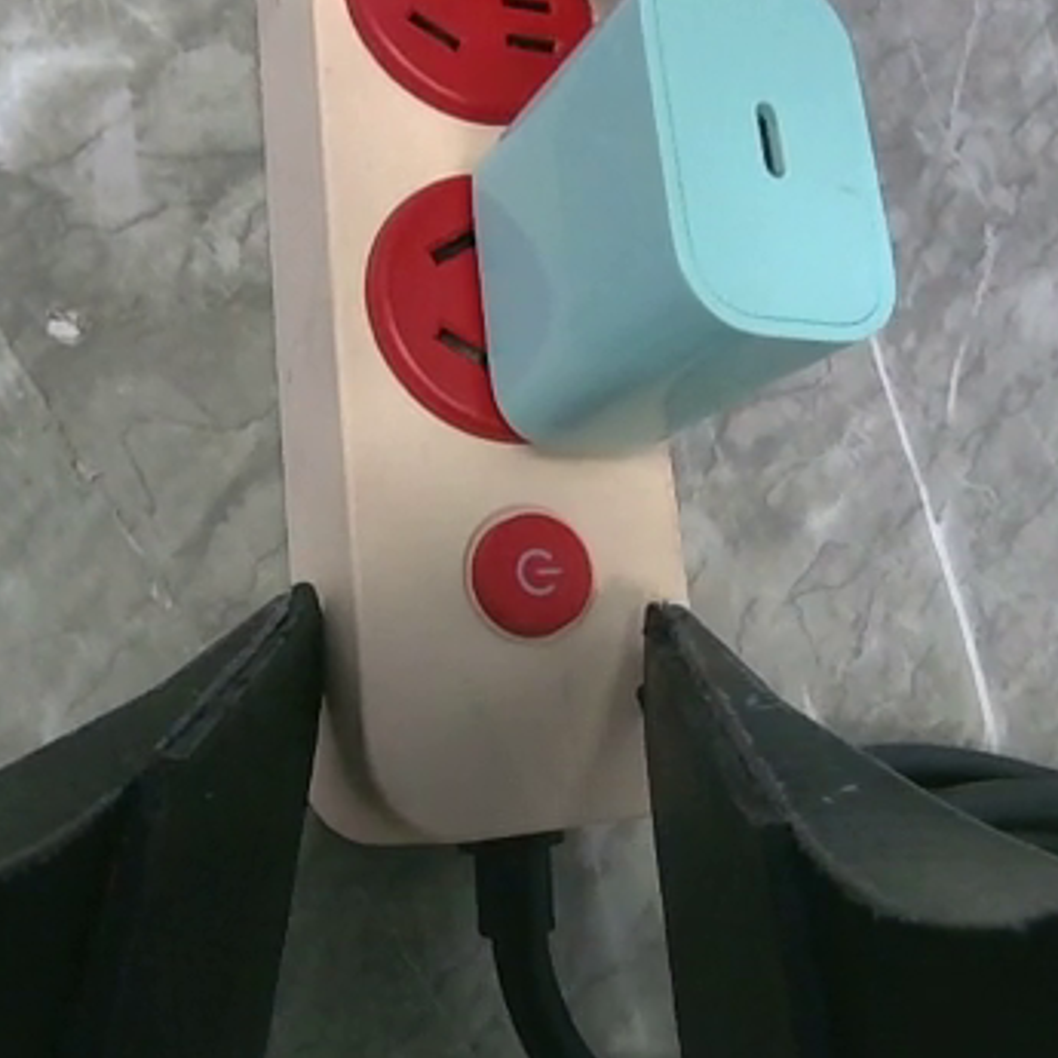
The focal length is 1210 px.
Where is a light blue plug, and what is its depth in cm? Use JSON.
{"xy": [679, 222], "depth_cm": 11.4}
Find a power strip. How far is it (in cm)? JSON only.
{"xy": [467, 734], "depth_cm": 14.2}
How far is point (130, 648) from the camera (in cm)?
15.5
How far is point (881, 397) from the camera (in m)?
0.22
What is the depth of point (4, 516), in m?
0.15
